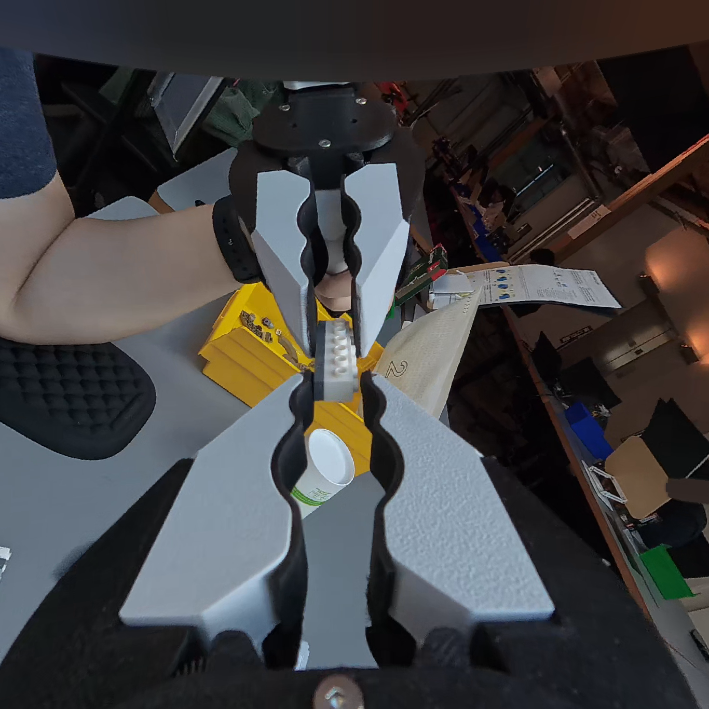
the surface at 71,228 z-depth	343 millimetres
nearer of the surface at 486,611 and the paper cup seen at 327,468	the surface at 486,611
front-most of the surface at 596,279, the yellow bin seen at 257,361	the yellow bin seen at 257,361
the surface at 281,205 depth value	195 millimetres
